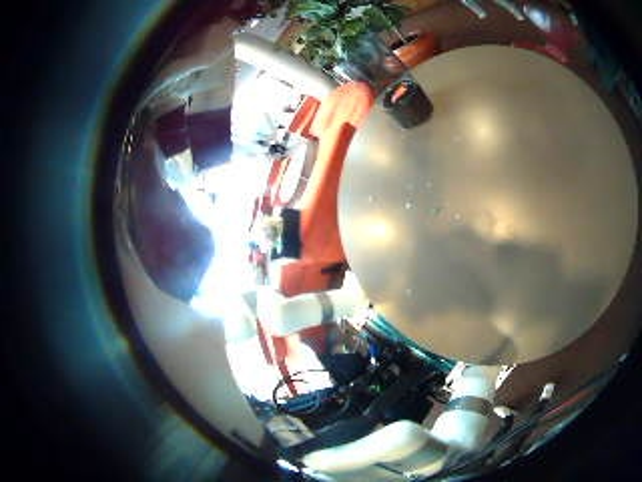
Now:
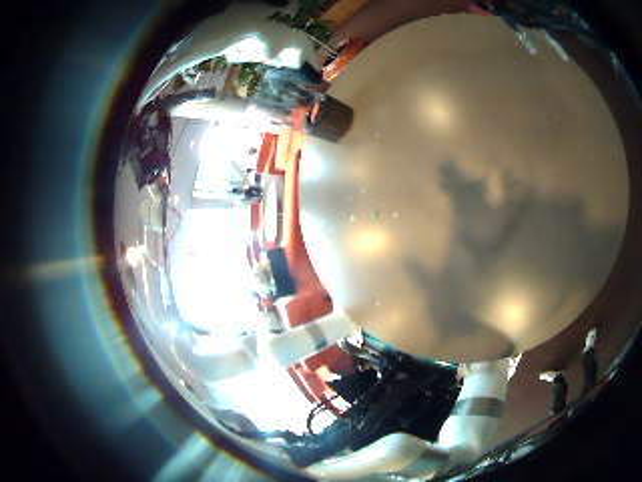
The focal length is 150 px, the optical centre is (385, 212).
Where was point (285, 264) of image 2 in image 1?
[298, 227]
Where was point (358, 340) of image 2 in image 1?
[358, 322]
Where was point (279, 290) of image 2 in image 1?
[284, 250]
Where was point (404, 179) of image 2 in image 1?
[475, 188]
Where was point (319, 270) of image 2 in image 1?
[348, 244]
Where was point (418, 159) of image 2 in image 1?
[493, 175]
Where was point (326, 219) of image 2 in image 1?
[374, 198]
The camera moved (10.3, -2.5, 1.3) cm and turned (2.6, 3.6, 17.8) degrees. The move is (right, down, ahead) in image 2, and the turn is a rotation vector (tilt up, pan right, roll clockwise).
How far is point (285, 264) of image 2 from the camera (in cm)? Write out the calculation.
Same point in image 1: (298, 227)
Lens distortion: too large to triangulate
Depth ≈ 93.8 cm
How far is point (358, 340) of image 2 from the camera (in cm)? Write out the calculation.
Same point in image 1: (358, 322)
Lens distortion: too large to triangulate
Depth ≈ 41.8 cm
